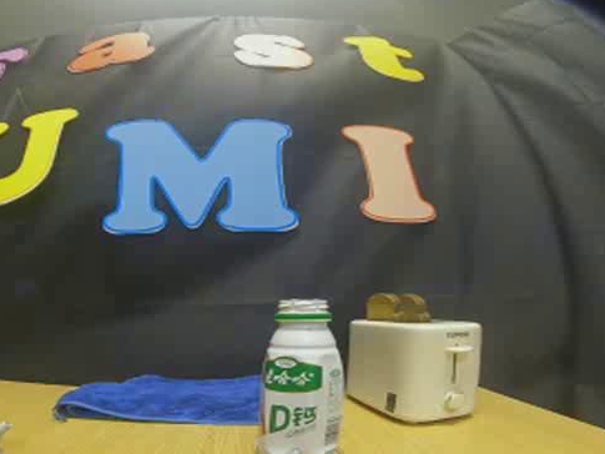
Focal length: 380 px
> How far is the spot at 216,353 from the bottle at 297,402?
422 mm
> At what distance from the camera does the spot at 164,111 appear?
714 mm
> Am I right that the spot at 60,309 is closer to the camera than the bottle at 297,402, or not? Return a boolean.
false
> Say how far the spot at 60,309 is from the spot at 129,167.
336 mm
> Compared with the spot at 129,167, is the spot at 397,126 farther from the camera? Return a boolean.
true
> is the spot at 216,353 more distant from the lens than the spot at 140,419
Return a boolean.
true
